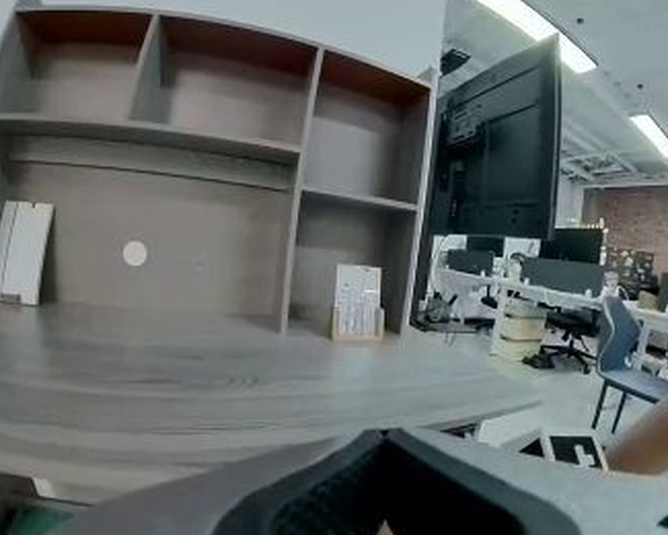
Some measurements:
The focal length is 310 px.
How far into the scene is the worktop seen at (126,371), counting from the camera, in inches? 13.3 in
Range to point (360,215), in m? 0.731 m
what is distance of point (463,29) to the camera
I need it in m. 2.109 m
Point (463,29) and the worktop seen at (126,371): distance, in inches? 120.9 in
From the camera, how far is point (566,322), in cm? 253.9 cm
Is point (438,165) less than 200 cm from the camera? yes
